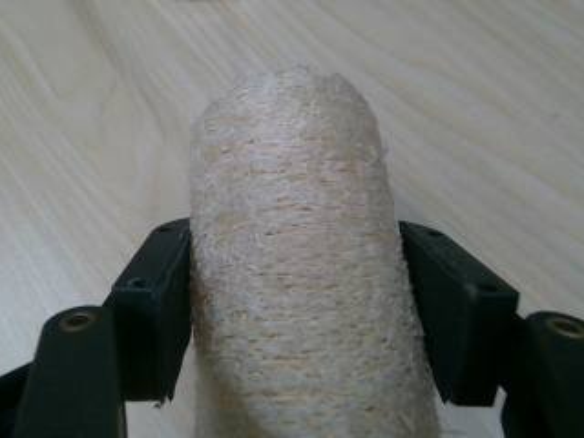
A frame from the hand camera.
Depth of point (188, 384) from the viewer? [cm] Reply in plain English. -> The camera is separated from point (188, 384) by 11.7 centimetres.
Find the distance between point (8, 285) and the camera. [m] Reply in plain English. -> The range from the camera to point (8, 285) is 0.131 metres.
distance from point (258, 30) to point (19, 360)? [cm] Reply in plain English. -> The 3D distance between point (258, 30) and point (19, 360) comes to 16.5 centimetres.
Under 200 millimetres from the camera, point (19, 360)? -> yes
